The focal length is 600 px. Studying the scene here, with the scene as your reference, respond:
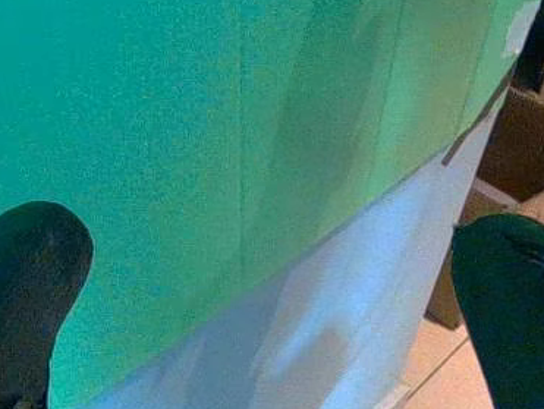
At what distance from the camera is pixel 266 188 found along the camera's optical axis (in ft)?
1.02

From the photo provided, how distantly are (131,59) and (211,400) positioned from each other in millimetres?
296

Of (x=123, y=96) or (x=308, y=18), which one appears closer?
(x=123, y=96)

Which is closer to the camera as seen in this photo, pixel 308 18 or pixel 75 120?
pixel 75 120

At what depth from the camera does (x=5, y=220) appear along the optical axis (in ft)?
0.27

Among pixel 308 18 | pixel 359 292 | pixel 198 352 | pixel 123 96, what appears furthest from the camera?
pixel 359 292

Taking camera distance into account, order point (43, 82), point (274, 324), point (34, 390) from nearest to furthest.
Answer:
1. point (34, 390)
2. point (43, 82)
3. point (274, 324)

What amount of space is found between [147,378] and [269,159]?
0.14 metres

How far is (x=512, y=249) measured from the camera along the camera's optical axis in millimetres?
87

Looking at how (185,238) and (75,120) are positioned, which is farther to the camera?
(185,238)

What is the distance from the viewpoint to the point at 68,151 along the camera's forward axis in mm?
198

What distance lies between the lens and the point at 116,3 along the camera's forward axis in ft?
0.60

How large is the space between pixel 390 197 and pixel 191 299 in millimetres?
203

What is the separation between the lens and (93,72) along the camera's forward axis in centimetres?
18.9

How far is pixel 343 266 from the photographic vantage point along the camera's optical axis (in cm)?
47.0

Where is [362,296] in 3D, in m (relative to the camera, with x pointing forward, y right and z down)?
(0.550, 0.080, 0.083)

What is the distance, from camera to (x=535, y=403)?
0.264 feet

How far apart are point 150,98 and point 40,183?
0.165 ft

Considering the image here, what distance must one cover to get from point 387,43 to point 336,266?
0.619 feet

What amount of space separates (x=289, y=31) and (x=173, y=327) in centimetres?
16.7

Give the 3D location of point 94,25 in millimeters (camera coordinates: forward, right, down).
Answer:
(180, -55, -56)

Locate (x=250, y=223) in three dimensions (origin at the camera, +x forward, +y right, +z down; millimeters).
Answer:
(320, -12, 10)

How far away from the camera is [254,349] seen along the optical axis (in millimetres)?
430
